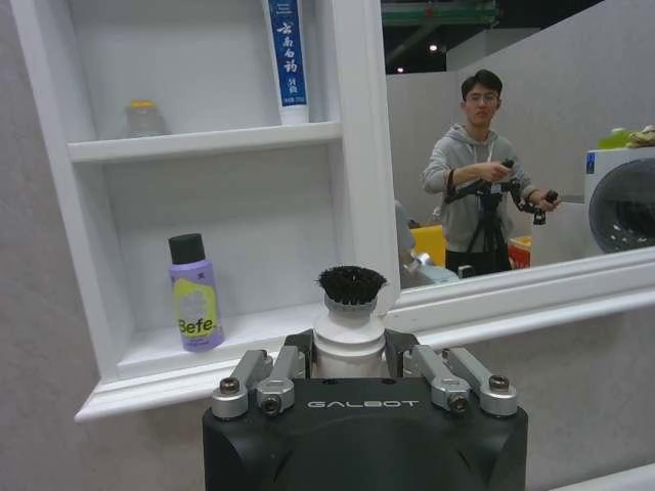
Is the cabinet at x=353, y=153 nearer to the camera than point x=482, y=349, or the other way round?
the cabinet at x=353, y=153
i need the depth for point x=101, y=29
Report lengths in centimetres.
about 38.7 cm
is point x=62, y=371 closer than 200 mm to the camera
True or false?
false
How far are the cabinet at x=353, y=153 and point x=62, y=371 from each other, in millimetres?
about 396 mm
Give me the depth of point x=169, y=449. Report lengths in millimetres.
about 480 mm
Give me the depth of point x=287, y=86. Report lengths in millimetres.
about 395 mm
